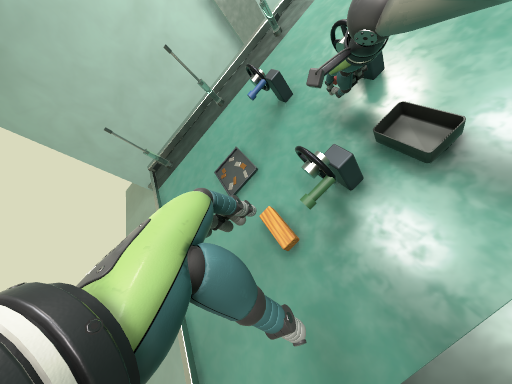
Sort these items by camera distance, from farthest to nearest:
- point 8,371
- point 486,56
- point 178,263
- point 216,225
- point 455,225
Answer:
point 486,56
point 455,225
point 216,225
point 178,263
point 8,371

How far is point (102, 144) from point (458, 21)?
3231 mm

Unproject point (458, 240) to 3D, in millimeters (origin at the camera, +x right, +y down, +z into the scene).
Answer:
(342, 82, 335)

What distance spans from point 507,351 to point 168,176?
1.238m

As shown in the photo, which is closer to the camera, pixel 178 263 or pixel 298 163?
pixel 178 263

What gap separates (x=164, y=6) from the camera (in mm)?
2114

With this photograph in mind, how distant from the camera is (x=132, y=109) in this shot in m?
2.492

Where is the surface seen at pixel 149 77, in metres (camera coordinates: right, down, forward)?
(-1.285, -1.381, 2.391)

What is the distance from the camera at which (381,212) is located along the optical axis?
41.9 cm

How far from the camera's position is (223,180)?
788 mm

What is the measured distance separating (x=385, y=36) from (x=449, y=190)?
0.295 metres

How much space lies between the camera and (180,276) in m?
0.080

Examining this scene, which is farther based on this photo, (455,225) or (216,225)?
(455,225)

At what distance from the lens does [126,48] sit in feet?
7.087

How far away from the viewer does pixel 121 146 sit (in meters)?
2.666

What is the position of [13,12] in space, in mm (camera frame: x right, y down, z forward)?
(-2098, -1553, 1715)

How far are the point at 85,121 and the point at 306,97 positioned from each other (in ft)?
9.152

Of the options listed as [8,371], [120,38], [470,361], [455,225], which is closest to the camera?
[8,371]

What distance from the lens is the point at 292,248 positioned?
1.657ft

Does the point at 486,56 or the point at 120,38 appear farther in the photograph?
the point at 120,38

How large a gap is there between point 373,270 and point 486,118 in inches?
14.23

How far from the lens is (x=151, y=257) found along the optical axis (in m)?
0.078

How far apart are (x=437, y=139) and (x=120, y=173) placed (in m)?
3.375
